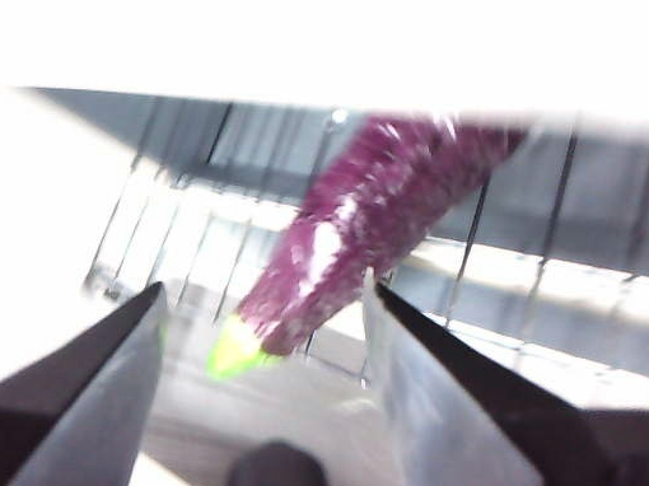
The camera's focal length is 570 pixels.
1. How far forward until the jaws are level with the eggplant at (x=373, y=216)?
1.8 inches
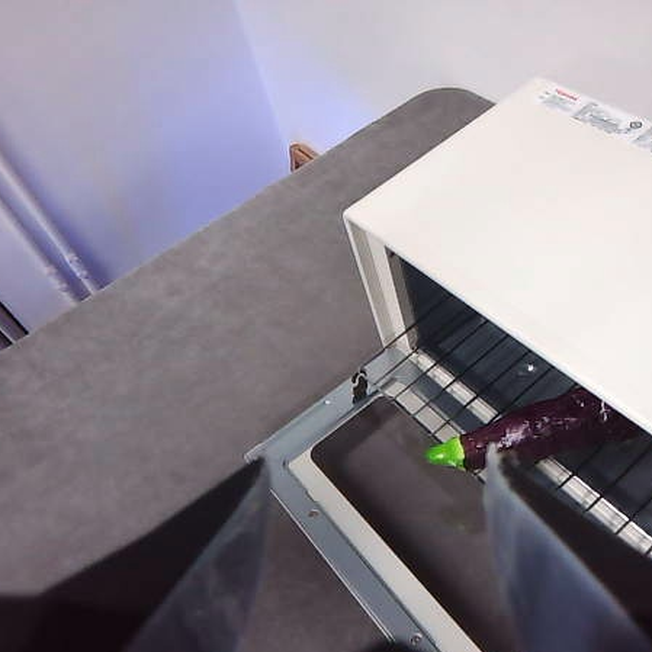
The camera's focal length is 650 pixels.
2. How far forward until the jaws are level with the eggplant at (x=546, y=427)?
10.4 inches
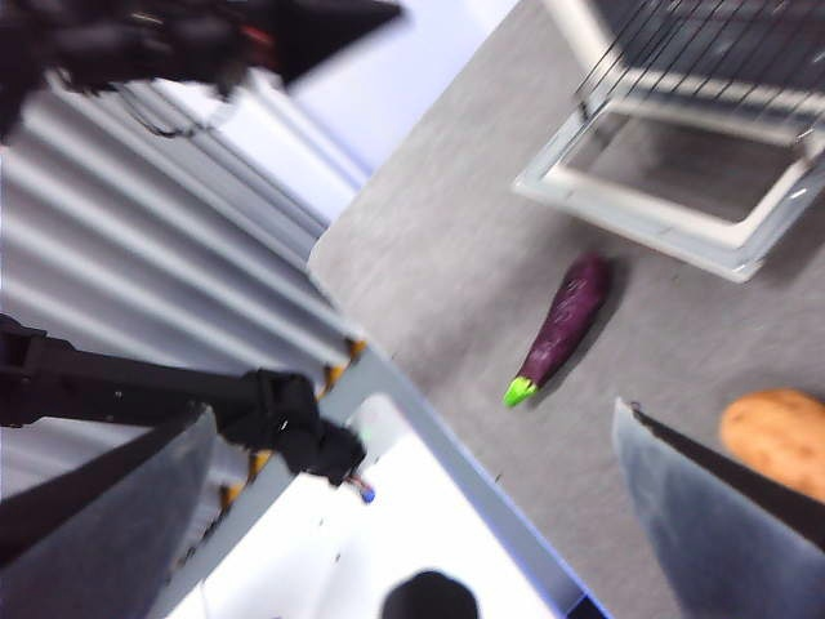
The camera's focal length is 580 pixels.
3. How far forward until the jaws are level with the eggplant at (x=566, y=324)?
15.0 inches
